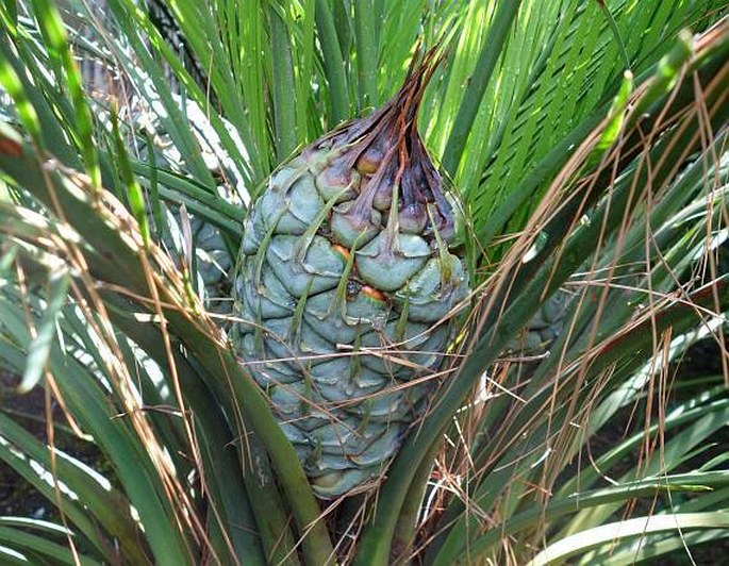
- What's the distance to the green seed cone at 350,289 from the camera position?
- about 144.9cm
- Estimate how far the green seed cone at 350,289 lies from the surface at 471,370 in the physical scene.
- about 14.3cm
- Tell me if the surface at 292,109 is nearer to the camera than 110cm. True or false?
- false
